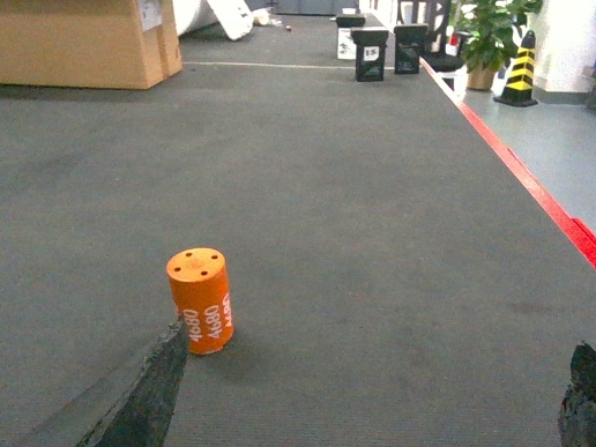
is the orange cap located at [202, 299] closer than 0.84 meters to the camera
yes
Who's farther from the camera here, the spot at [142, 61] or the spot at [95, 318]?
spot at [142, 61]
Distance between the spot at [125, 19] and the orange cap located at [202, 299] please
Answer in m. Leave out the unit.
0.953
